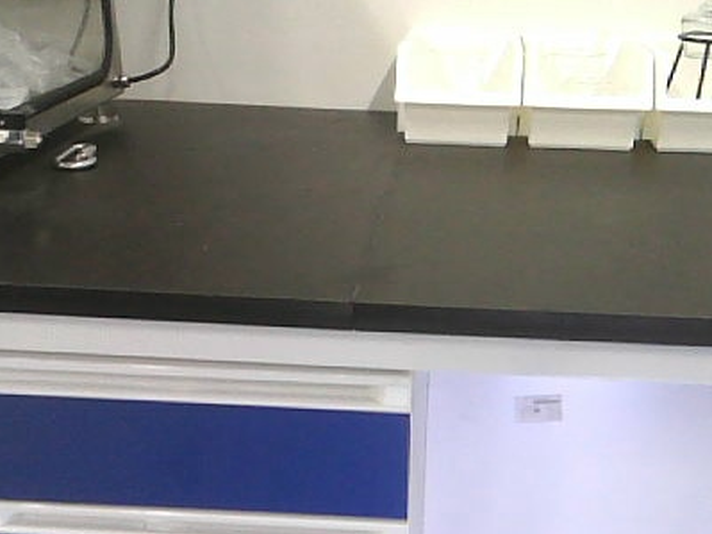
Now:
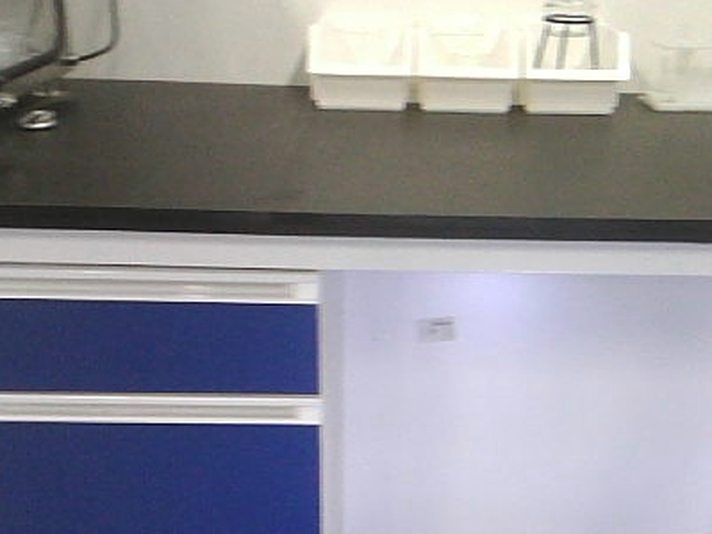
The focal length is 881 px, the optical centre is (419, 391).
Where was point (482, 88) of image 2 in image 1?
[603, 120]
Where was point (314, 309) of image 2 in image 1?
[405, 419]
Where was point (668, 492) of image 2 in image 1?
out of view
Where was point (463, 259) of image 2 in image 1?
[601, 365]
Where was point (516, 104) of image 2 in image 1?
[643, 139]
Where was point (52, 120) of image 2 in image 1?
[93, 157]
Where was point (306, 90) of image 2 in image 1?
[391, 117]
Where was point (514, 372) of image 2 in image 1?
[628, 457]
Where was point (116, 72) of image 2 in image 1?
[175, 92]
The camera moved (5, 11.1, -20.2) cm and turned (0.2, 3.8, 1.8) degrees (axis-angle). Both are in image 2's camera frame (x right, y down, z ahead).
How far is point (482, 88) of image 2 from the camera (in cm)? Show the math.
In image 1: (603, 120)
Lens distortion: small
Without the rotation = (603, 120) rotated by (-0.2, -3.8, -1.8) degrees = (534, 122)
Parallax in x = 534 - 482 = 52 px
Pixels from centre = 534 - 419 = 115 px
Depth = (focal length * move right - pixels from centre * move ahead) / parallax = (881 * 5 - 115 * (-20.2)) / 52 = (4405 - (-2323)) / 52 = 6728 / 52 = 129.4 cm
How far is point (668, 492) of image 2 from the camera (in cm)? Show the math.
In image 1: out of view, so can't triangulate
Estimated depth ~ 146.7 cm
